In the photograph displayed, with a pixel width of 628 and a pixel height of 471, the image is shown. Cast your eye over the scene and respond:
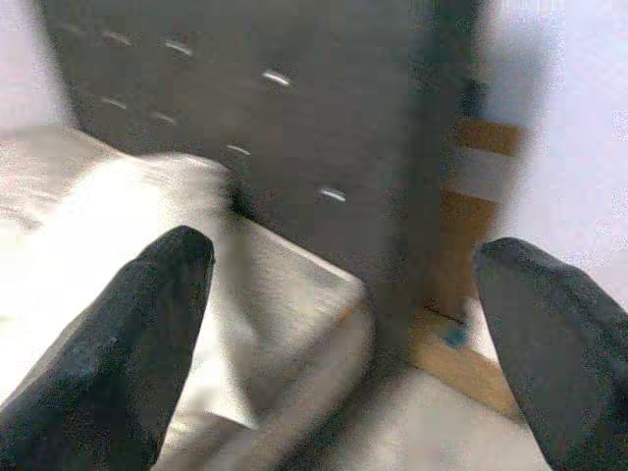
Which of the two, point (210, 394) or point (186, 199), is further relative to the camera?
point (186, 199)

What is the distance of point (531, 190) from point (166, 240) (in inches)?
37.48

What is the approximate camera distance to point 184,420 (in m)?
0.513

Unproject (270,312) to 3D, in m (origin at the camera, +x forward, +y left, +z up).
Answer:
(0.667, 0.071, -0.135)

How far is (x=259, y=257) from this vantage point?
2.581ft

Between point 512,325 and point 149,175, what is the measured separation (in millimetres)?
729

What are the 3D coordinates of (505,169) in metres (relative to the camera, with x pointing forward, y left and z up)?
(0.892, -0.433, 0.140)

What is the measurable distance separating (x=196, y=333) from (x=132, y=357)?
0.034 metres

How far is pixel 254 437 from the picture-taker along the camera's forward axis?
22.20 inches

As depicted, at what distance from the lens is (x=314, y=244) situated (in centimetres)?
80.7

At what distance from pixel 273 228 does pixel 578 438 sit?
81.9 cm

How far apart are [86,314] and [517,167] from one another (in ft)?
3.152

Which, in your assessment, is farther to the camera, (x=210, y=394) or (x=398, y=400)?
(x=398, y=400)

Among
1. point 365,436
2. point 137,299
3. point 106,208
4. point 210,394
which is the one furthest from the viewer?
point 365,436

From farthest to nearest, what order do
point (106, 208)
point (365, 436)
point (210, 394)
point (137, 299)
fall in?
1. point (365, 436)
2. point (106, 208)
3. point (210, 394)
4. point (137, 299)

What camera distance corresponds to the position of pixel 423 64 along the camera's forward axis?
53.1 cm

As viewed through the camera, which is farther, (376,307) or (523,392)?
(376,307)

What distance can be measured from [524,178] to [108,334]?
3.174 ft

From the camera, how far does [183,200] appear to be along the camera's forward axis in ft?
2.215

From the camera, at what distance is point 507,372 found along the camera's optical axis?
0.297 feet

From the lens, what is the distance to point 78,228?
60.7cm

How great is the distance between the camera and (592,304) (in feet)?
0.222

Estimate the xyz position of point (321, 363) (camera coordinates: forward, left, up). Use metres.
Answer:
(0.653, -0.014, -0.216)
